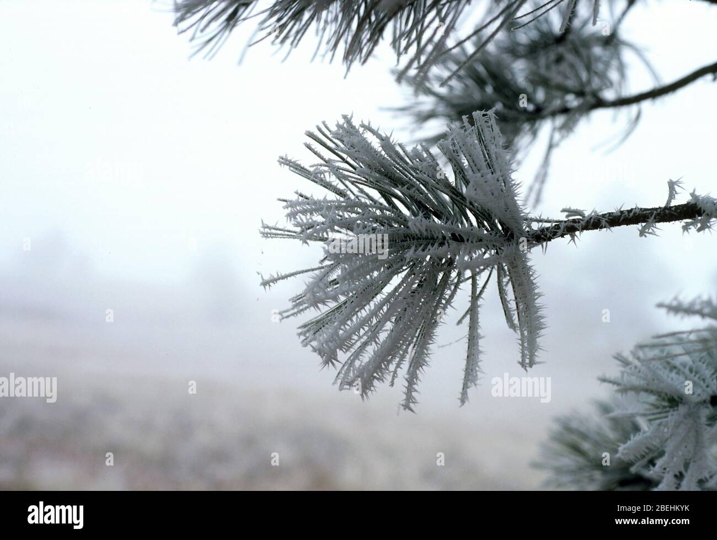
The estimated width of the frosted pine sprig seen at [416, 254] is 4.7in.
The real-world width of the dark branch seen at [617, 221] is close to 0.2in.
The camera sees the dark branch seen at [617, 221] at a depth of 13.8in.
